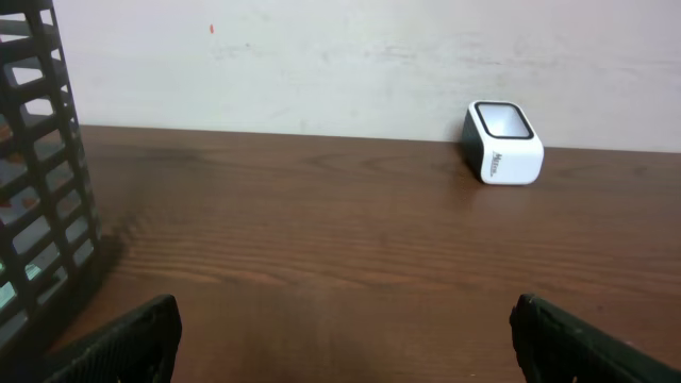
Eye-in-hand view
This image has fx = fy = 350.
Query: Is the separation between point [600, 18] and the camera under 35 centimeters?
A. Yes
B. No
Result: B
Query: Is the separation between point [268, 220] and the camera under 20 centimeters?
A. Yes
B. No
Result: B
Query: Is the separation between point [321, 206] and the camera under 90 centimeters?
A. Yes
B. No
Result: A
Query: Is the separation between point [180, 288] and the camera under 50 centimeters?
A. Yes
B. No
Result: A
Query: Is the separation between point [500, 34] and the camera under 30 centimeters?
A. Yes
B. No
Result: B
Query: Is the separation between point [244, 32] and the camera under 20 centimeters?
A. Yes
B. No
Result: B
